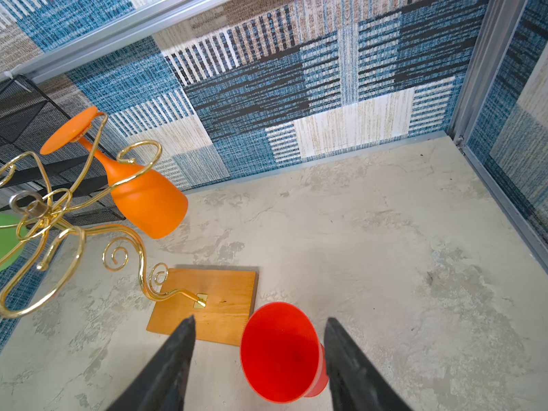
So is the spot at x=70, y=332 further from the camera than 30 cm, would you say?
Yes.
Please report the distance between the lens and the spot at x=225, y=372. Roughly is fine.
39 cm.
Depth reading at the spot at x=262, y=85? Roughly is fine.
48 cm.
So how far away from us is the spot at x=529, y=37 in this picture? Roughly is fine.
37 cm.
